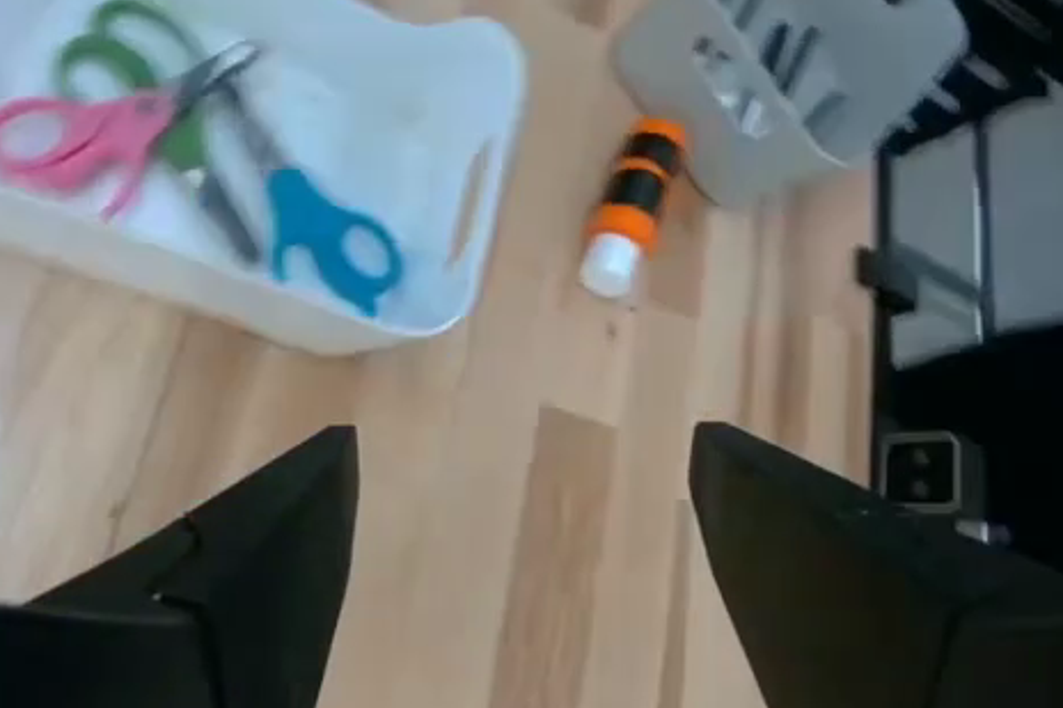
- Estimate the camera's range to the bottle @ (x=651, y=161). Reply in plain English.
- 38.6 cm from the camera.
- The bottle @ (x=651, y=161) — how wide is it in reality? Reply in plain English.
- Somewhere near 2.9 cm.
